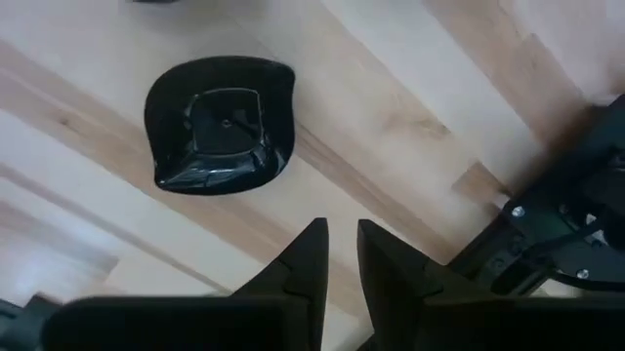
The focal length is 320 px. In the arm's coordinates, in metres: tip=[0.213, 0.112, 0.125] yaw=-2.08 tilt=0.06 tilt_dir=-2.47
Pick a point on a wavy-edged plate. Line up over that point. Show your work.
Wavy-edged plate: at (221, 125)
Spot straight below the gripper: (318, 135)
Offset right in the picture ≈ -0.063 m
Offset up in the picture ≈ 0.014 m
Picture right, in the arm's axes = (cos(yaw), sin(yaw)) = (cos(-2.08), sin(-2.08)) = (-0.487, -0.873)
Picture up, in the arm's axes = (-sin(yaw), cos(yaw)) = (0.873, -0.487)
Move = offset right × picture right + offset up × picture up = -0.063 × (-0.487, -0.873) + 0.014 × (0.873, -0.487) = (0.043, 0.048) m
New position = tip + move = (0.213, 0.112) + (0.043, 0.048) = (0.256, 0.160) m
Length of the move = √(0.043² + 0.048²) = 0.064 m
Lined up before moving (within 0.02 m)? 0.064 ≥ 0.02, so no
